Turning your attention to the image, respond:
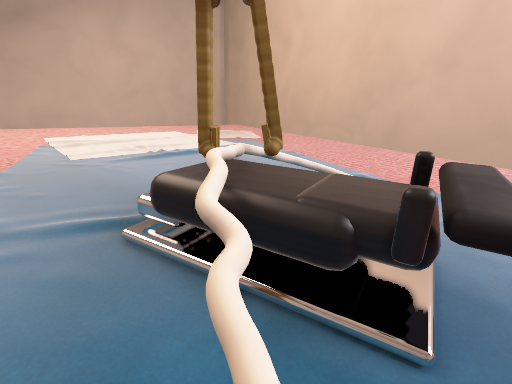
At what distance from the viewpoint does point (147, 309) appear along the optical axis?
234mm

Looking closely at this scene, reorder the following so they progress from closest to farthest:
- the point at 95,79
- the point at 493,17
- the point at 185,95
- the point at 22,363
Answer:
the point at 22,363 → the point at 493,17 → the point at 95,79 → the point at 185,95

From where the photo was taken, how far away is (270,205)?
0.783 ft

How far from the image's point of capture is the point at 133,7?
98.10 inches

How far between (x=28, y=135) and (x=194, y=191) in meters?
1.402

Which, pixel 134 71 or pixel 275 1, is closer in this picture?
pixel 275 1

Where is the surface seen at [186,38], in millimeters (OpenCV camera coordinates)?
(-702, -1550, 2796)

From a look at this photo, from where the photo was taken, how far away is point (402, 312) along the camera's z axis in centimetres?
21.9

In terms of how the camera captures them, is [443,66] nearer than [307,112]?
Yes

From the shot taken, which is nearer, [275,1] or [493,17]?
[493,17]

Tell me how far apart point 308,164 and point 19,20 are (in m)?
2.798

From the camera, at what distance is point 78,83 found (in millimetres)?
2430

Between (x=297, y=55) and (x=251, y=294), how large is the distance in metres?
2.175

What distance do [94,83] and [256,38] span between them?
8.913 feet

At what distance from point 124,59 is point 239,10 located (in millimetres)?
1184

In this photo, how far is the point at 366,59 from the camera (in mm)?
1617

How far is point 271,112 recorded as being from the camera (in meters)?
0.360

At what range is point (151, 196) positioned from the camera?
0.313 metres

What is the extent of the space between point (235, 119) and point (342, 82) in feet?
4.874

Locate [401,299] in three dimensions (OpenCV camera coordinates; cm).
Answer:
(12.3, 9.1, 23.4)

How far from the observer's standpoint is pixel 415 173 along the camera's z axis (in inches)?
11.72

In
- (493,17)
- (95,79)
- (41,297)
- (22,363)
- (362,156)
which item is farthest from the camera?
(95,79)

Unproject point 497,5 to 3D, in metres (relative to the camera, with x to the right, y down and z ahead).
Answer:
(0.962, -0.743, 1.103)
